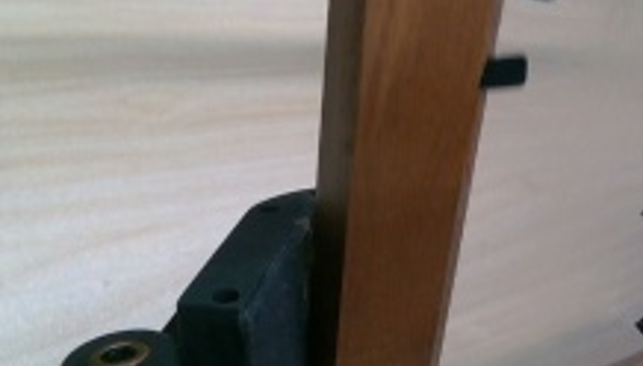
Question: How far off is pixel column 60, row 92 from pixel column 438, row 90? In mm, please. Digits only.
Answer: 180

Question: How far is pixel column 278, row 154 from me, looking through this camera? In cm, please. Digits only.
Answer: 23.8

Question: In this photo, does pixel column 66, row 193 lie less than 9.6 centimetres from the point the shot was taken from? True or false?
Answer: false

